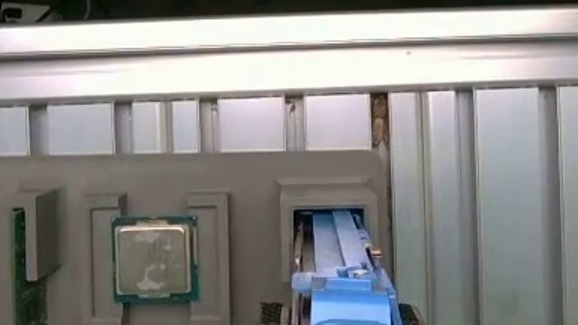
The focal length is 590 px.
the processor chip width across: 36 millimetres.
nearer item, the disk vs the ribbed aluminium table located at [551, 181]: The disk.
